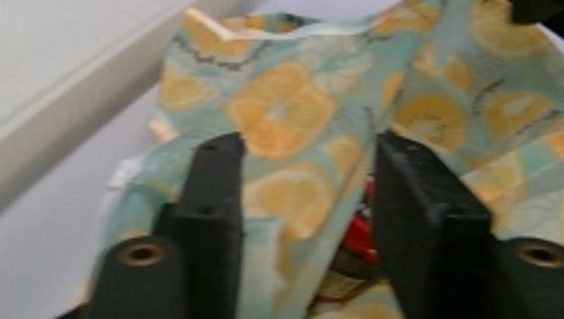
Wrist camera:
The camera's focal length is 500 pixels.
What is the distance between the camera and the surface at (x=562, y=260) in cm? Round it. Reply in plain English.
Somewhere near 7 centimeters.

Is the surface at (x=294, y=197) farther from the camera than the surface at (x=454, y=262), or is it the other way around? Reply in plain English.
The surface at (x=294, y=197), it's more distant.

How much distance separates the camera from the surface at (x=370, y=5) in cm? Round it. Reply in plain English.
It's roughly 43 centimeters from the lens.

